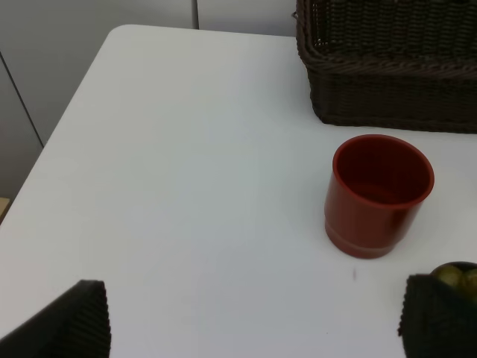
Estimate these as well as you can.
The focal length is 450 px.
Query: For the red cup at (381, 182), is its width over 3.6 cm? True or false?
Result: True
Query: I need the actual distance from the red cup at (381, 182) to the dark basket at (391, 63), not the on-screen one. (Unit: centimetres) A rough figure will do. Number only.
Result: 11
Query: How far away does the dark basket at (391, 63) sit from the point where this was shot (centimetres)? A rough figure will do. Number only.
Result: 43
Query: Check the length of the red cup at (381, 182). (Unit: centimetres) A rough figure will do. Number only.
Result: 11
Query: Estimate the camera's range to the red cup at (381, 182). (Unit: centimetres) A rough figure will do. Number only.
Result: 43
